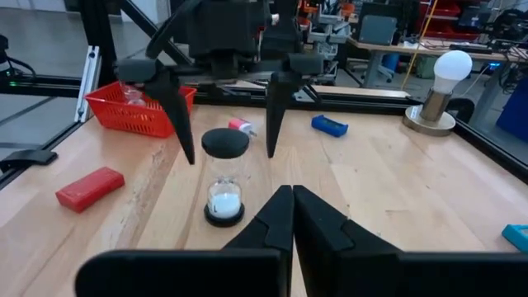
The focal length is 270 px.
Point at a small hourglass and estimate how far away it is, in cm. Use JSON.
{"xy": [224, 141], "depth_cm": 25.2}
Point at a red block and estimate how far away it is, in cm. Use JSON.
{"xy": [87, 190], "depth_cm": 30.0}
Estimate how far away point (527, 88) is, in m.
2.421
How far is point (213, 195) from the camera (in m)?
0.291
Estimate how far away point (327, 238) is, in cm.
6.3
